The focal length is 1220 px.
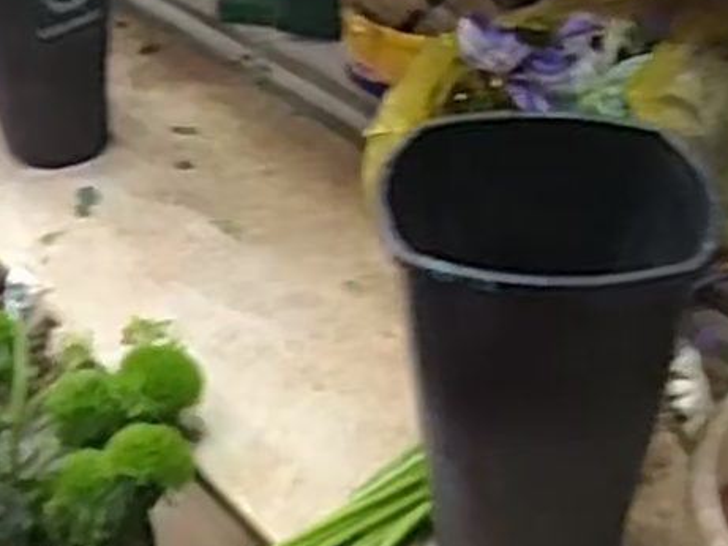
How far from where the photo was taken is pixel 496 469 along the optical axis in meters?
0.726

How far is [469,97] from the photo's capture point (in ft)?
4.193

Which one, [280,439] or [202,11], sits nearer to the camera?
[280,439]

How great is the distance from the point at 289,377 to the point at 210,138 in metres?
0.471

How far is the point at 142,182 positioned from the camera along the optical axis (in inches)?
53.43

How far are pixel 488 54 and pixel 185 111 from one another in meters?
0.418

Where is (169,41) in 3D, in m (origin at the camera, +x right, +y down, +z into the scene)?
(-0.276, -0.328, 1.721)

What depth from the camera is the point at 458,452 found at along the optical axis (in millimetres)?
736

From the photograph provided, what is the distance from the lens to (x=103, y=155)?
1421 mm

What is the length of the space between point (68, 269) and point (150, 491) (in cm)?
36.8

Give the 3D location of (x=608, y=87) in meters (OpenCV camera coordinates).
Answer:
(0.250, -0.190, 1.255)

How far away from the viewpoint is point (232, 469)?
0.968 metres

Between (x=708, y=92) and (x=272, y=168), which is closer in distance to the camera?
(x=708, y=92)

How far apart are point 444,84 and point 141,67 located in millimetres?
521

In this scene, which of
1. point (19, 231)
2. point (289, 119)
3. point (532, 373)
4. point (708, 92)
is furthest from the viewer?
point (289, 119)

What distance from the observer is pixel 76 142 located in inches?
54.65

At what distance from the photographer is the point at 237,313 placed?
1.147 meters

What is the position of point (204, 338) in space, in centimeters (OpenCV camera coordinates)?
(-14.5, 6.0, 110.9)

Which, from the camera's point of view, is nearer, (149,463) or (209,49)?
(149,463)

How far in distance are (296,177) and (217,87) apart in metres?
0.272

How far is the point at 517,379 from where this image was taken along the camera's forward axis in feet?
2.246

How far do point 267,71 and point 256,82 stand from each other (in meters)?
0.027

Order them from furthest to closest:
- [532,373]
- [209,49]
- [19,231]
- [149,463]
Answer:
[209,49] > [19,231] > [149,463] > [532,373]
